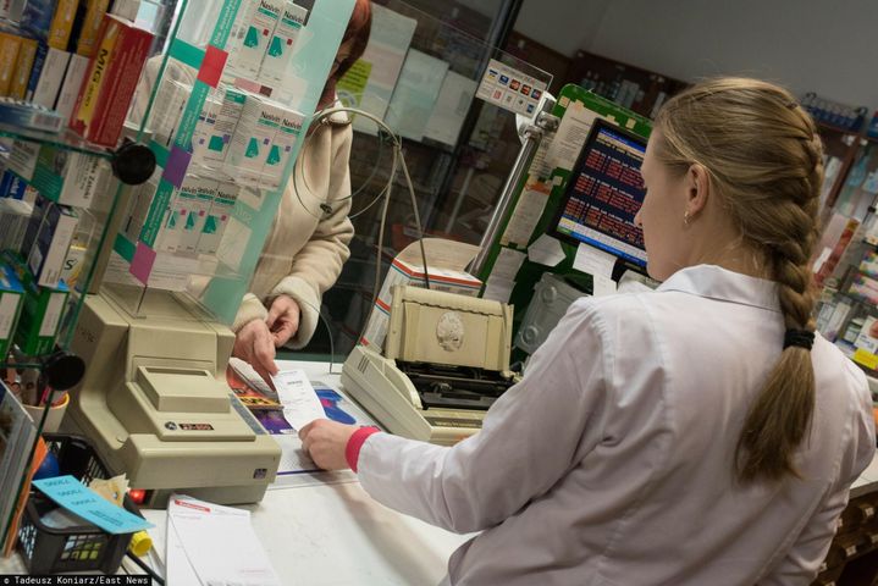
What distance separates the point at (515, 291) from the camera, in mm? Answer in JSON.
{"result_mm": 2672}

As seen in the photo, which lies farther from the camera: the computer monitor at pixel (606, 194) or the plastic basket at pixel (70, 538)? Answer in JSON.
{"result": "computer monitor"}

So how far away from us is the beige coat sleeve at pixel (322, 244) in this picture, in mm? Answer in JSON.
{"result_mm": 2529}

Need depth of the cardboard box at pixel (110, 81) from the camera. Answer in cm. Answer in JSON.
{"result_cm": 143.8}

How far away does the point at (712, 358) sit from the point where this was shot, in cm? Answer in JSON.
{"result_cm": 149.7}

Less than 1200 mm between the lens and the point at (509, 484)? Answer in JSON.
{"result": false}

